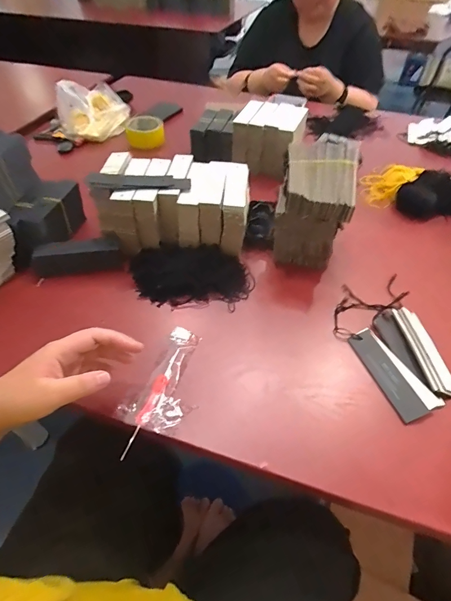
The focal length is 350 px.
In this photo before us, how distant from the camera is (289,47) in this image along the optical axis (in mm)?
1324

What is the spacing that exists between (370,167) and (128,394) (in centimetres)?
87.1

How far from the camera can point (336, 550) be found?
40.7cm

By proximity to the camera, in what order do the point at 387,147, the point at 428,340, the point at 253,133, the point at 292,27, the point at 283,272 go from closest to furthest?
the point at 428,340 → the point at 283,272 → the point at 253,133 → the point at 387,147 → the point at 292,27

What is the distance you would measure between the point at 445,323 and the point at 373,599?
0.51m

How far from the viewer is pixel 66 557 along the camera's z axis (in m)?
0.42

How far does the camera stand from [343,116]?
1.03 metres

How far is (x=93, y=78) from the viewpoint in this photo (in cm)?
117.0

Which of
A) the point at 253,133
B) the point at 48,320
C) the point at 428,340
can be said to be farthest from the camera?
the point at 253,133

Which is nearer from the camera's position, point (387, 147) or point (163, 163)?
point (163, 163)

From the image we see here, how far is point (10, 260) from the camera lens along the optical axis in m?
0.55

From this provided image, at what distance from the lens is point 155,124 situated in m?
0.87

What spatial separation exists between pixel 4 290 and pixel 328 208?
0.49 meters

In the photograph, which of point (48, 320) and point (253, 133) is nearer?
point (48, 320)

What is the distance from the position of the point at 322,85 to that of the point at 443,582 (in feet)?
4.53

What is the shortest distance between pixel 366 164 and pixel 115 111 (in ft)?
2.19

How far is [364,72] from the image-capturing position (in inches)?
54.77

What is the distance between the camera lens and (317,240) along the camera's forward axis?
53.3cm

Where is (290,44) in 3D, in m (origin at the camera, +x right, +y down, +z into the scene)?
(0.241, -0.953, 1.314)

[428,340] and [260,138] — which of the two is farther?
[260,138]

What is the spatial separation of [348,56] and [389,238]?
1069 millimetres

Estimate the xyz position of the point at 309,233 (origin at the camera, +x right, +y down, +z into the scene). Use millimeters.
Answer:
(125, -99, 525)

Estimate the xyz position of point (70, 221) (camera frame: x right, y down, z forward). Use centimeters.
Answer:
(-28.4, -14.4, 64.4)
